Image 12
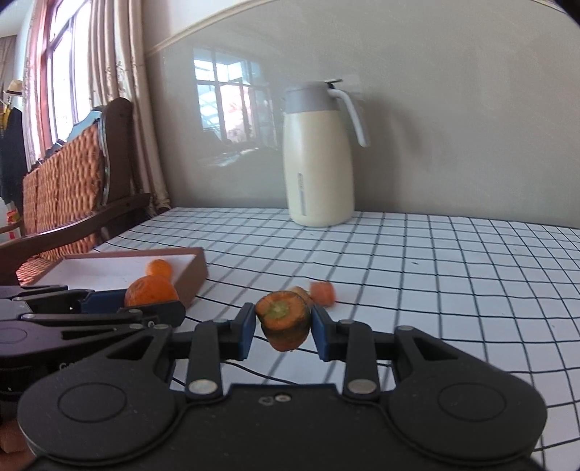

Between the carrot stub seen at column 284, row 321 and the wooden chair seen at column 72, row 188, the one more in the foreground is the carrot stub.
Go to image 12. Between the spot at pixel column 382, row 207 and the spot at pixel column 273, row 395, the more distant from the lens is the spot at pixel column 382, row 207.
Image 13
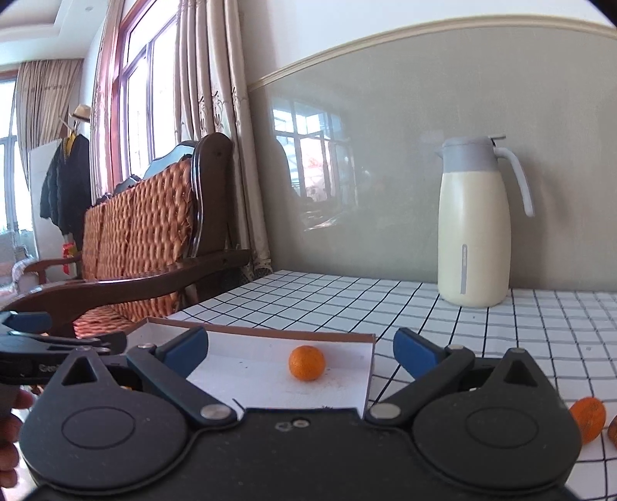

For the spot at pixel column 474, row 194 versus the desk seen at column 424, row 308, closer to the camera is the spot at pixel column 474, row 194.
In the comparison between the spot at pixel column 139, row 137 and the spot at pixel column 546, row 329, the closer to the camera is the spot at pixel column 546, row 329.
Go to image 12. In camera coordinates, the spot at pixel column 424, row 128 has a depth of 47.3cm.
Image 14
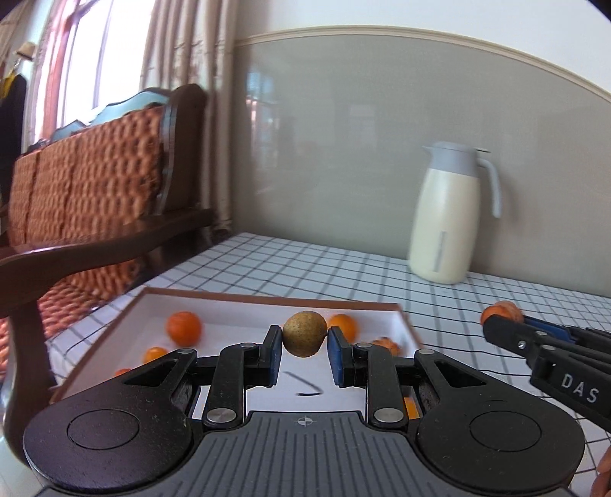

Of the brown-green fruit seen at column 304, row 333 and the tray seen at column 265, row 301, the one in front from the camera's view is the brown-green fruit.
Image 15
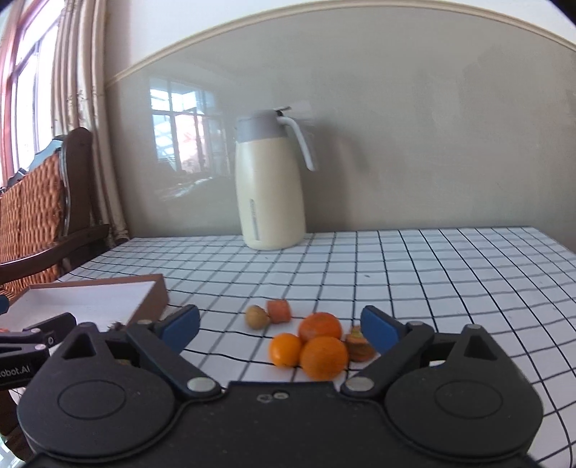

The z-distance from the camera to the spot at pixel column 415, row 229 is 57.6cm.
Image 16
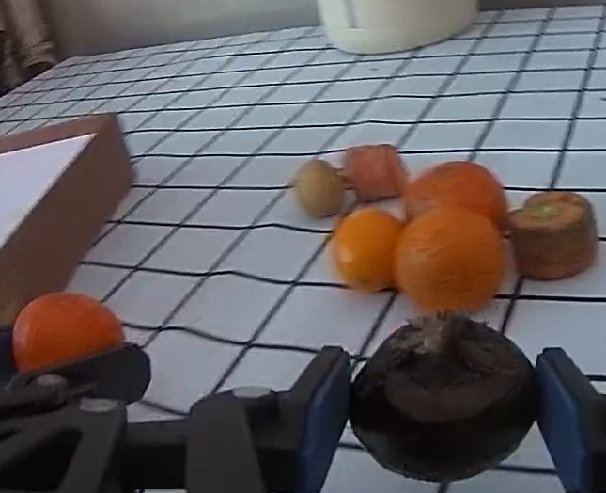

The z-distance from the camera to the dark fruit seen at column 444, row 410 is 11.8cm.
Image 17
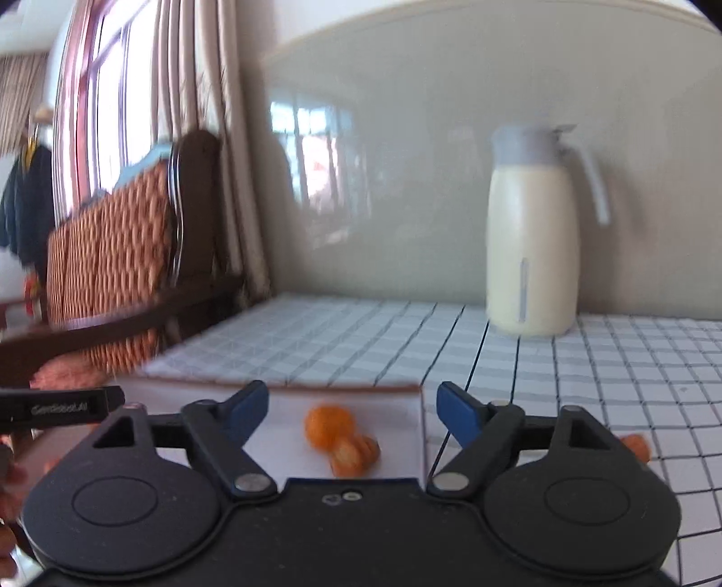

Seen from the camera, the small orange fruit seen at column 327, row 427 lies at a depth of 24.4cm.
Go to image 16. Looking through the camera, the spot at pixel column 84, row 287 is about 34.9cm away.
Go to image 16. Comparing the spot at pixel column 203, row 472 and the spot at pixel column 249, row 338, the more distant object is the spot at pixel column 249, row 338.
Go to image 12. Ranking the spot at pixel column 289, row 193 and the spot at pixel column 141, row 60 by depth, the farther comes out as the spot at pixel column 141, row 60.
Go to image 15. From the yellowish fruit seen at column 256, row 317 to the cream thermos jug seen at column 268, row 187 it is 28.0cm.
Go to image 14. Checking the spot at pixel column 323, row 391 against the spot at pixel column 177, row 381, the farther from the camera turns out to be the spot at pixel column 323, row 391.
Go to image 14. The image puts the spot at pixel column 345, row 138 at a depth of 63.3cm.
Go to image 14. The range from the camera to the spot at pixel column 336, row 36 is 54.5cm.
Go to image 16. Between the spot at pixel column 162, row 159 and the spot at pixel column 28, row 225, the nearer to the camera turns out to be the spot at pixel column 28, row 225.
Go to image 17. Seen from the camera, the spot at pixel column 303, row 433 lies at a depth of 27.3cm.
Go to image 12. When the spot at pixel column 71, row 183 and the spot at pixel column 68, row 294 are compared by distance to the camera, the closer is the spot at pixel column 68, row 294.
